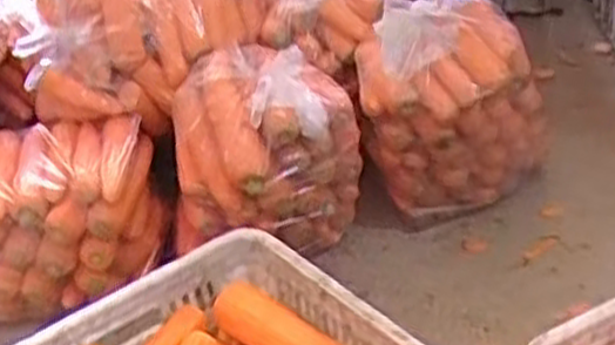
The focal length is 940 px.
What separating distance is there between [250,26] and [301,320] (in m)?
0.773

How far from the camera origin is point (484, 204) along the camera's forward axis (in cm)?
157.0

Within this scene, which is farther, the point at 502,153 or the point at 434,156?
the point at 502,153

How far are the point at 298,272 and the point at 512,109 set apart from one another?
0.578 m

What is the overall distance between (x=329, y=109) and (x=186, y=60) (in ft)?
0.962

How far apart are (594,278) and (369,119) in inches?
16.65

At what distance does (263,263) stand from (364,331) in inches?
7.63

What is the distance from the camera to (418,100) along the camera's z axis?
138.6cm

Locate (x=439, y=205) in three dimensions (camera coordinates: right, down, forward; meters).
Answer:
(0.215, 0.055, 1.518)

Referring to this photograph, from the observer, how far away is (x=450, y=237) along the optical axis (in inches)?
58.08

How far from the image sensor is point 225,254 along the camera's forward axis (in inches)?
42.61

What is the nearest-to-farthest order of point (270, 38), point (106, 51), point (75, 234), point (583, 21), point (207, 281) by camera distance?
point (207, 281), point (75, 234), point (106, 51), point (270, 38), point (583, 21)

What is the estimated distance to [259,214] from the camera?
53.15 inches

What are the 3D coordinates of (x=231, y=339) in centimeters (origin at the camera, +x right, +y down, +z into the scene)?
(-8.1, 18.0, 101.1)

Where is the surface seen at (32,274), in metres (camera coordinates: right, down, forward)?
(-0.386, 0.143, 1.333)

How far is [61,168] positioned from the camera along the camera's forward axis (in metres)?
1.358

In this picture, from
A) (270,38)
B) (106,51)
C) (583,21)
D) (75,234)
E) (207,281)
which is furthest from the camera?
(583,21)

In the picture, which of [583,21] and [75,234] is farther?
[583,21]

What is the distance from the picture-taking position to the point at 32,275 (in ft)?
4.377

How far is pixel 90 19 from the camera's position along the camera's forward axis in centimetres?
146.1

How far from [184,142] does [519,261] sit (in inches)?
21.31

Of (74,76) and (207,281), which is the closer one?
(207,281)

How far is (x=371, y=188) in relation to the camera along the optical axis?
1514 mm
